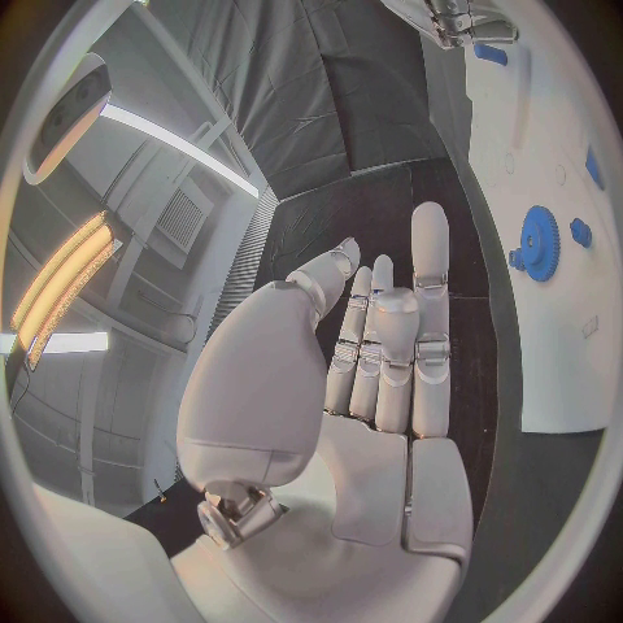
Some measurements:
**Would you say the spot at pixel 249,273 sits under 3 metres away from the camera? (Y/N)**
Y.

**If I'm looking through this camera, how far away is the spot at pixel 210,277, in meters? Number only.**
1.47

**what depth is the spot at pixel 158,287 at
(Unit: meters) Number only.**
1.27

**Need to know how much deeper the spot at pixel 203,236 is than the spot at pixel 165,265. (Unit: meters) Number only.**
0.25

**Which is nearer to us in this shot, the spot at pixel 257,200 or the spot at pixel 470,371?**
spot at pixel 470,371

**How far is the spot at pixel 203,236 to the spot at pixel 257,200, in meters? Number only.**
0.66

